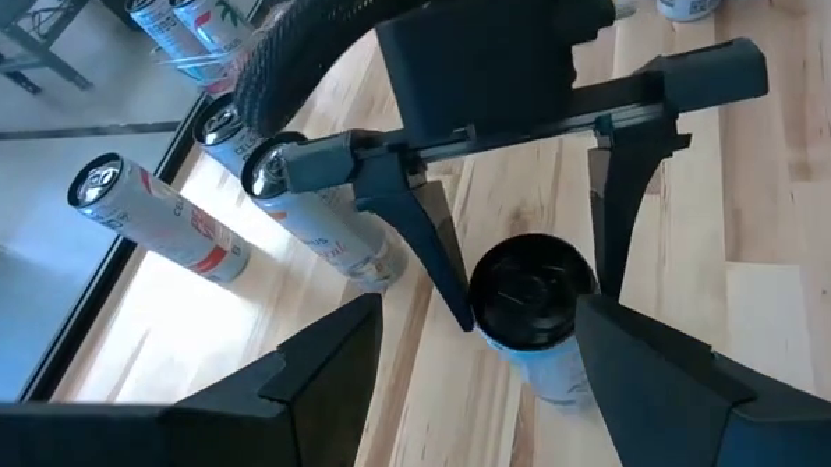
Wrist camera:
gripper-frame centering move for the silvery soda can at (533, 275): 2.8 centimeters to the right and 2.8 centimeters down
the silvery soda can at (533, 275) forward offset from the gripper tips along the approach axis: 8.4 centimeters
